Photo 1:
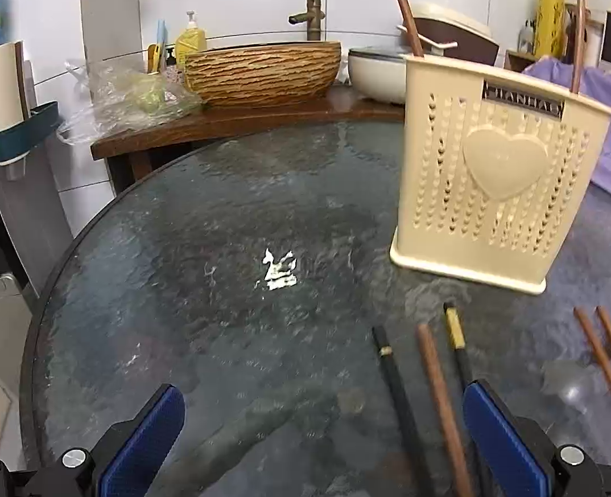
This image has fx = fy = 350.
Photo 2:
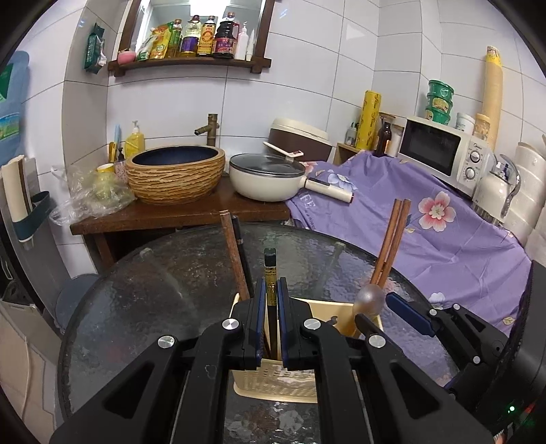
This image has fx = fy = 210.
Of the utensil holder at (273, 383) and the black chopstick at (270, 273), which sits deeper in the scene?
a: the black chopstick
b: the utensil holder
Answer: b
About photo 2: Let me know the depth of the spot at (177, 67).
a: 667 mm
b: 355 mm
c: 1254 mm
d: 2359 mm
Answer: a
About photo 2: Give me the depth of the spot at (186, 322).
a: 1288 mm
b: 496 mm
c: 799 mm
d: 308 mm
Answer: d
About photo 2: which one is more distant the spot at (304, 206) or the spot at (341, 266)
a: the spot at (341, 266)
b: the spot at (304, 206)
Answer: b
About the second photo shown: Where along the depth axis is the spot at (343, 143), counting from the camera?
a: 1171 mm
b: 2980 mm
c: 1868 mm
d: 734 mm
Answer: a
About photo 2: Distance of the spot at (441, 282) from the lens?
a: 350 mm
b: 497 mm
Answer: b
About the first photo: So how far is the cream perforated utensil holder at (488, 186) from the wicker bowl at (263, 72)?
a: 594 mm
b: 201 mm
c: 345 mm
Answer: a
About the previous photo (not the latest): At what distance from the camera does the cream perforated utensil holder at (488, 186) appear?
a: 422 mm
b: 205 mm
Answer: b
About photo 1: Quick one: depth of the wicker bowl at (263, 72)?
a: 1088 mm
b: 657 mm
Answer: b
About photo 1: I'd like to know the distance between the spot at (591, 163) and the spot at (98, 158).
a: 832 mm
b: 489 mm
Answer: a
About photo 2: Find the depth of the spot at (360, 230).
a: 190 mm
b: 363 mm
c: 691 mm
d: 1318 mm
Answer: c
